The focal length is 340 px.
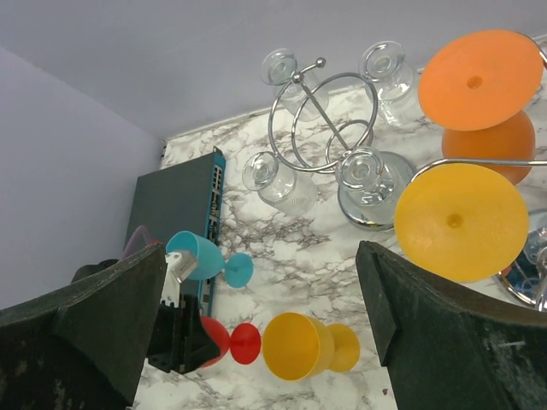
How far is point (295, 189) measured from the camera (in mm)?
473

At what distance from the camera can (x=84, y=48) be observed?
0.708 m

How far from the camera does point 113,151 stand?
0.918 meters

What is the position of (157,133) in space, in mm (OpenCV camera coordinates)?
(-362, -226, 1021)

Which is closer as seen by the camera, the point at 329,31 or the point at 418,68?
the point at 329,31

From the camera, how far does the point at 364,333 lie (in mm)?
539

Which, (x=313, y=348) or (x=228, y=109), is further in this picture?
(x=228, y=109)

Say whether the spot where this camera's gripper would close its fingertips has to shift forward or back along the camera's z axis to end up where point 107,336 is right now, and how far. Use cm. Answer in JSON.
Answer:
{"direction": "back", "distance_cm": 5.2}

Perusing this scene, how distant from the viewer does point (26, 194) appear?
733 mm

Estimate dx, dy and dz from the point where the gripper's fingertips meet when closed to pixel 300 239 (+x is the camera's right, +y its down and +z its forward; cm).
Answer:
(5.3, 4.4, 50.9)

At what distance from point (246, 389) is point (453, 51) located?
2.004 feet

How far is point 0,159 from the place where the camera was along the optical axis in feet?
2.288

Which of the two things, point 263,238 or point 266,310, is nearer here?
point 266,310

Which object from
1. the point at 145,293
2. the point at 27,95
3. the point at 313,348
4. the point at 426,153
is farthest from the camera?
the point at 27,95

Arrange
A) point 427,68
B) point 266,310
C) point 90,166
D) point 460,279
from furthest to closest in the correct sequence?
1. point 90,166
2. point 266,310
3. point 427,68
4. point 460,279

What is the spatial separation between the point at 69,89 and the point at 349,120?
2.283 ft

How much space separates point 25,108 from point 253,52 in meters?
0.531

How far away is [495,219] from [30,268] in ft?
2.822

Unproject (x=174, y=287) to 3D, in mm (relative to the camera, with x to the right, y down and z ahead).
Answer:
(-133, 105, 440)

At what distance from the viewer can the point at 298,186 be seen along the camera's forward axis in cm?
47.7

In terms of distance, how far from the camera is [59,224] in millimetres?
783

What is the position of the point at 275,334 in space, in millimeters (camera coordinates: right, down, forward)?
(-1, 171, 449)

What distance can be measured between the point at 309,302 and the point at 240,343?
162 millimetres

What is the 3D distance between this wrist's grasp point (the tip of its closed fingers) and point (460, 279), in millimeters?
130

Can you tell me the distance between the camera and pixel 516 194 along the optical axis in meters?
0.196

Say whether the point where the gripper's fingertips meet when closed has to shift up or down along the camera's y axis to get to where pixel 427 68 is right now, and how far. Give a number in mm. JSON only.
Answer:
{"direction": "up", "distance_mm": 124}

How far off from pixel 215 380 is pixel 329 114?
23.42 inches
